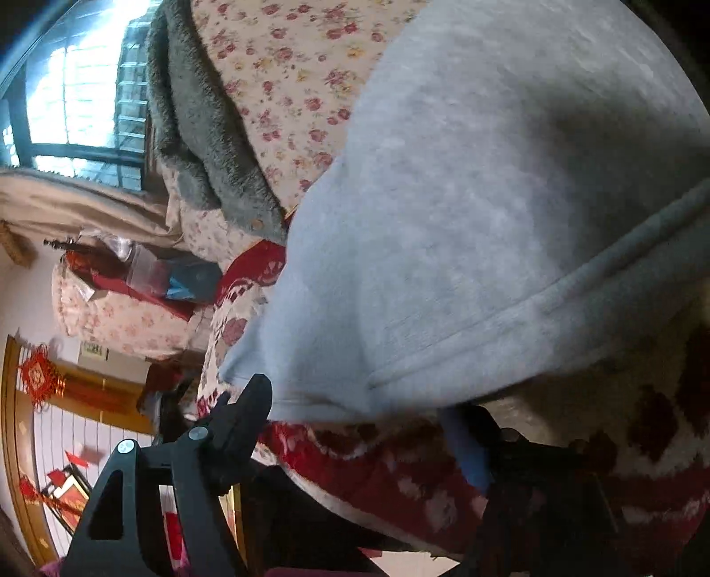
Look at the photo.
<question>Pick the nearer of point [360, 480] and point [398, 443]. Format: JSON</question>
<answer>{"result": "point [398, 443]"}</answer>
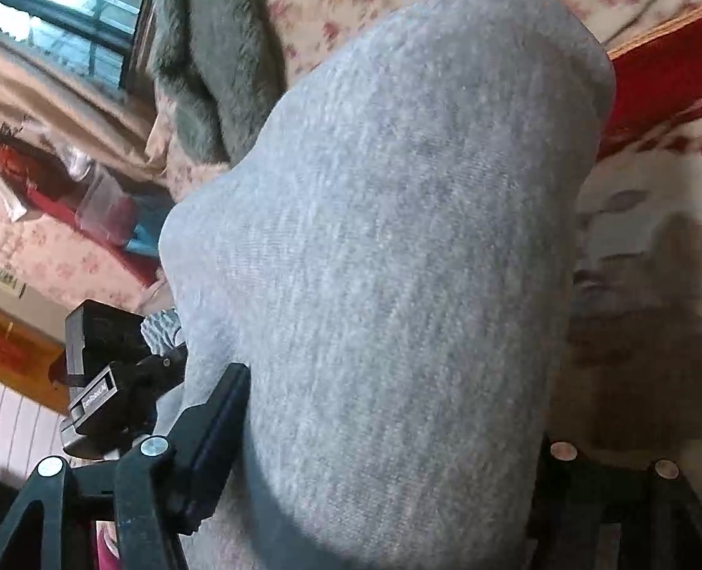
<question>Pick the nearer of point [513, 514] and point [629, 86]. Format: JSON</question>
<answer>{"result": "point [513, 514]"}</answer>
